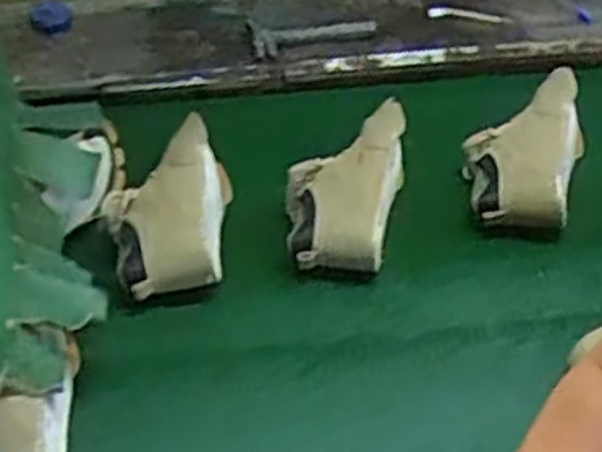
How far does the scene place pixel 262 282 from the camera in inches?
45.78

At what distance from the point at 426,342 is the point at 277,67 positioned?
0.515 m

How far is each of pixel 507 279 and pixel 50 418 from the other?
0.564 meters

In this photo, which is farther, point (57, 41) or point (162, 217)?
point (57, 41)

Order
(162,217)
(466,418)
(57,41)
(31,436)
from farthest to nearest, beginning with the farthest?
1. (57,41)
2. (162,217)
3. (466,418)
4. (31,436)

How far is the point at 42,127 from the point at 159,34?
0.329 meters

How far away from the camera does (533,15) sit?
1.536 meters

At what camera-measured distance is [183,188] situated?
3.944 ft

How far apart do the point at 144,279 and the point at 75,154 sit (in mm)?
215

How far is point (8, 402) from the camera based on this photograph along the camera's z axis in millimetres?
935

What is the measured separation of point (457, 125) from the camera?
4.254ft

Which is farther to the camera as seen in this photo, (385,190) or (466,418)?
(385,190)

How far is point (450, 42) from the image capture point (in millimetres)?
1471

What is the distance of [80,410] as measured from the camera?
101.5 cm

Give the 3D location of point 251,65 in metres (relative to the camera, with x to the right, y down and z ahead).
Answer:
(-0.073, -0.238, 1.433)

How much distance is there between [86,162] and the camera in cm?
124.4

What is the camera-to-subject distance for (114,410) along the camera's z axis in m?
1.023

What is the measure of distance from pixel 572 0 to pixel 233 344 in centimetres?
84.1

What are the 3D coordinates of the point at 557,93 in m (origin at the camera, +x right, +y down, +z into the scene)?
(0.352, -0.182, 1.318)

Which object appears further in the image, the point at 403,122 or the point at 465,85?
the point at 465,85

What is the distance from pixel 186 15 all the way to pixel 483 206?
23.47 inches

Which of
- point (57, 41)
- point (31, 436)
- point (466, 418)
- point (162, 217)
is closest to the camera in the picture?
point (31, 436)

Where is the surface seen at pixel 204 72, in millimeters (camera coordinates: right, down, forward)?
(-143, -228, 1430)
